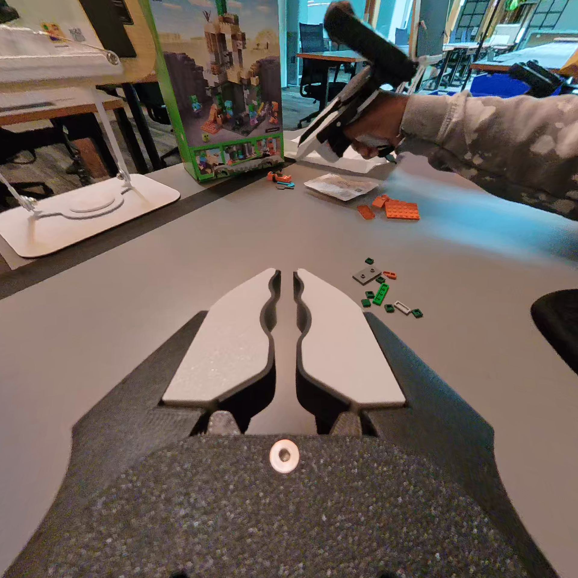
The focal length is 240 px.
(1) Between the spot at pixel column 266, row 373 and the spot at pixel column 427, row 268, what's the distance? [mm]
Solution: 283 mm
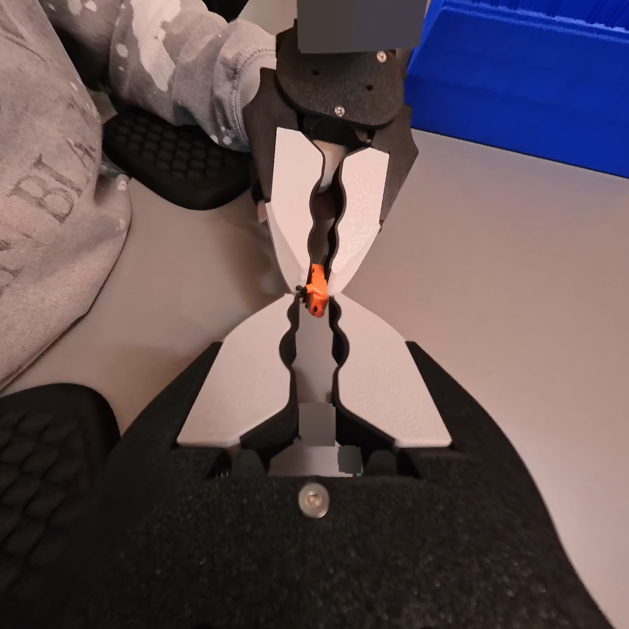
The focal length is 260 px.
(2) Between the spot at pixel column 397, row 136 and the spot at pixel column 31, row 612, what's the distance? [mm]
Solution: 313 mm
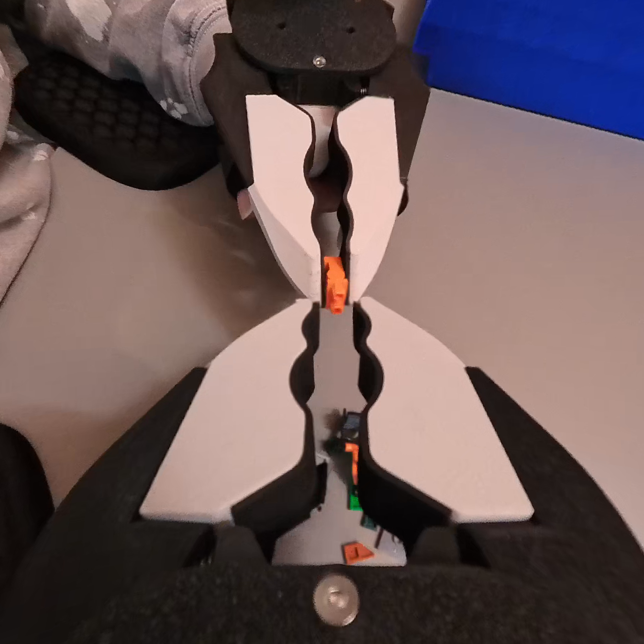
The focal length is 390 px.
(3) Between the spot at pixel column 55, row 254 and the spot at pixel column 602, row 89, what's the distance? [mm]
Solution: 428 mm
